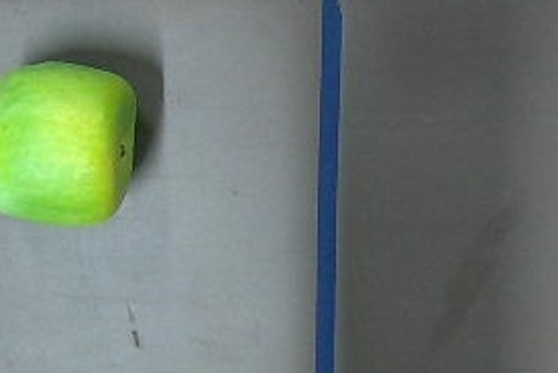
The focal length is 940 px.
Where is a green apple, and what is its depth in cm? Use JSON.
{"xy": [53, 133], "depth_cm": 41.8}
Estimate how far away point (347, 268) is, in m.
0.499
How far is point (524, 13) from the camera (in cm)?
47.3
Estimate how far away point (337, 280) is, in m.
0.501
